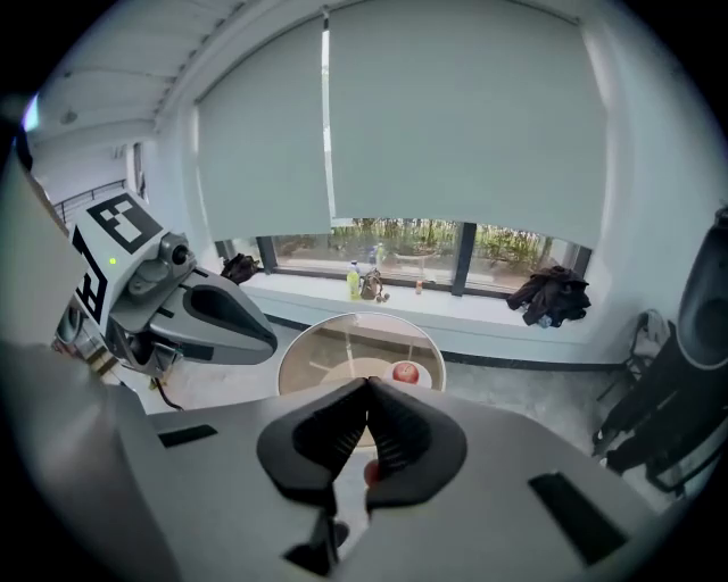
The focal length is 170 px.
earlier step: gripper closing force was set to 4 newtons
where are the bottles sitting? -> they're on the white window ledge.
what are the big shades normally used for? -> blocking out sunlight
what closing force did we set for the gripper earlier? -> 4 newtons
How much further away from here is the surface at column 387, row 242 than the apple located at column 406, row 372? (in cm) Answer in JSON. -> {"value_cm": 81}
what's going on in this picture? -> a wide, round-edged view past a black two-fingered gripper shows a round table, another robot gripper off to the left, and a big window with its shades mostly down.
